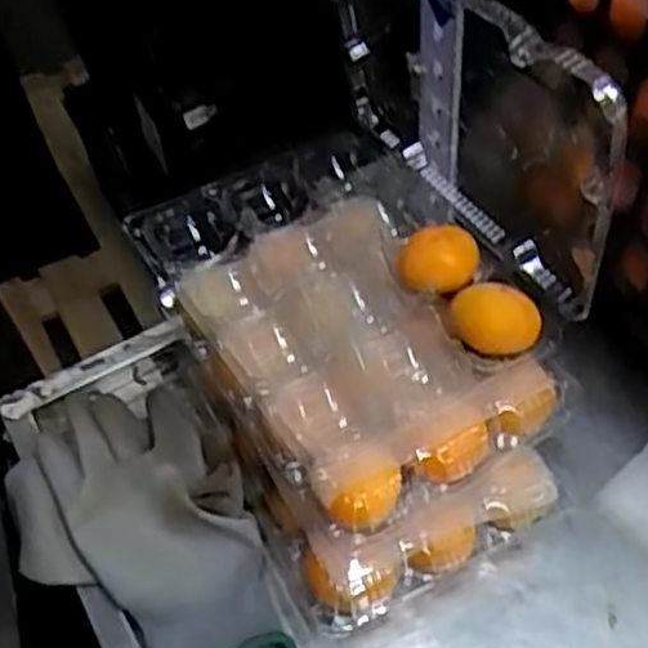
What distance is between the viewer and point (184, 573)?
20.74 inches

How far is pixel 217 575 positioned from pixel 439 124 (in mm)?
303

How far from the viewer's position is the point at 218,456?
56.0cm

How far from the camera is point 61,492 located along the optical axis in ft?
1.812

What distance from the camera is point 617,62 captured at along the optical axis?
0.501 meters

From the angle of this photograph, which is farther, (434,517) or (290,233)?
(290,233)

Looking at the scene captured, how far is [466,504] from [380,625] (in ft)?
0.283

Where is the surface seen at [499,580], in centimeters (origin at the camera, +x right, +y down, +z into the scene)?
(10.3, 15.1, 53.9)

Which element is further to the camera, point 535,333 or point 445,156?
point 445,156

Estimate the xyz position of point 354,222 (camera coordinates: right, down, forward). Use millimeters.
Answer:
(19, -63, 569)

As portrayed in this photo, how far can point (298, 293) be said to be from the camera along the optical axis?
0.545 meters

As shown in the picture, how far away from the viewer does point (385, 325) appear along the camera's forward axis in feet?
1.756

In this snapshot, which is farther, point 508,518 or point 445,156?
point 445,156

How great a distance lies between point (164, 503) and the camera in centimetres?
54.1

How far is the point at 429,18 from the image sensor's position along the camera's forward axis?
0.514 m

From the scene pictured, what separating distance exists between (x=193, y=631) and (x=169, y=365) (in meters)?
0.197

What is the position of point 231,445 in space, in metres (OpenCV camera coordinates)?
(-0.056, 0.073, 0.554)

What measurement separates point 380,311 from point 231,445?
12.0 centimetres

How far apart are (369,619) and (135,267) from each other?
1188mm

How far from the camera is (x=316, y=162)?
0.588 m

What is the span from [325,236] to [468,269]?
0.100 metres
